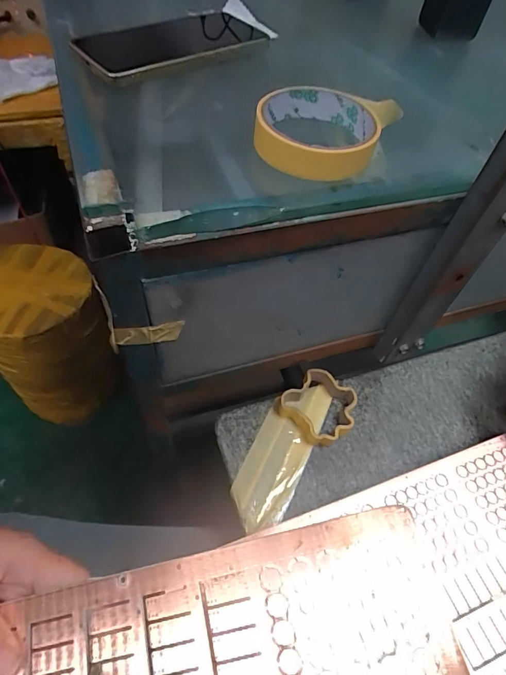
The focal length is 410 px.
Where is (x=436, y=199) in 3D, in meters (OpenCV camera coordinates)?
(0.127, -0.096, 0.283)

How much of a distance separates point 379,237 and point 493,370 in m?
0.29

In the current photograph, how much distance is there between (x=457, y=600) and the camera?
323 mm

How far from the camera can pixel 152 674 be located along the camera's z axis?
0.627 feet

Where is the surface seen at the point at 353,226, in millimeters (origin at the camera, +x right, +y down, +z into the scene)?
(68, -75, 275)

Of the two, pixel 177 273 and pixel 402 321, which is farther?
pixel 402 321

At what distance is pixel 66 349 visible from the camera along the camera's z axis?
734mm

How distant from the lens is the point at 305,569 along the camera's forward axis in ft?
0.66

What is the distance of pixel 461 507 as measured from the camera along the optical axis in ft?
1.20

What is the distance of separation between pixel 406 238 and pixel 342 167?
7.7cm

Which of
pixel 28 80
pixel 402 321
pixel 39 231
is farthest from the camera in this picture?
pixel 39 231

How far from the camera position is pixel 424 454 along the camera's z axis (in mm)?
419

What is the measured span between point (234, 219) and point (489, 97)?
1.354 feet

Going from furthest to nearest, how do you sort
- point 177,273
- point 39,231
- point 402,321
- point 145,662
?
1. point 39,231
2. point 402,321
3. point 177,273
4. point 145,662

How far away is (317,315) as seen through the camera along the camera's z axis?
0.36 m

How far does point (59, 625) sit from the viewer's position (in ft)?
0.67

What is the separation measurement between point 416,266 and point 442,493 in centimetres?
20.7

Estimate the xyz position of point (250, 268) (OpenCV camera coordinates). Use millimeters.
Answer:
(-2, -47, 276)

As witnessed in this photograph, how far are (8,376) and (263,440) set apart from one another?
589mm

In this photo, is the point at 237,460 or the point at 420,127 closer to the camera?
the point at 237,460

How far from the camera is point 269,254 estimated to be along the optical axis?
10.63 inches

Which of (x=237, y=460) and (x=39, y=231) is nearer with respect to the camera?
(x=237, y=460)

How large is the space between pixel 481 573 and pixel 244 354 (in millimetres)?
267
